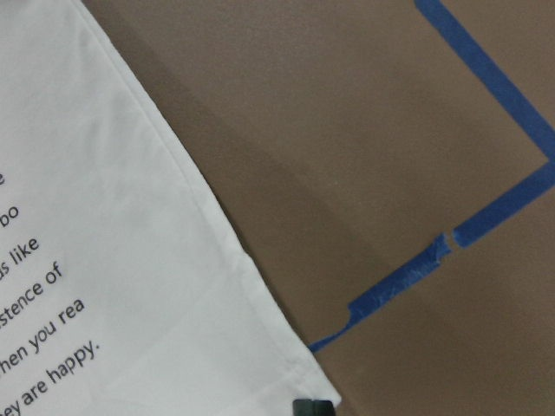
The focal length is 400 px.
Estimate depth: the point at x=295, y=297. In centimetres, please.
19.9 centimetres
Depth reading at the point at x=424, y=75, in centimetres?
19.3 centimetres
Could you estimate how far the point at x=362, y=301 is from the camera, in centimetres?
19.3 centimetres
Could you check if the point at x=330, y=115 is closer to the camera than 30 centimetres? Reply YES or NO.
YES
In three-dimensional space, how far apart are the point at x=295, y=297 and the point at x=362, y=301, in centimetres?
3.3 centimetres
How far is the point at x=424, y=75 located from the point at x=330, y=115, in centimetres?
4.8 centimetres
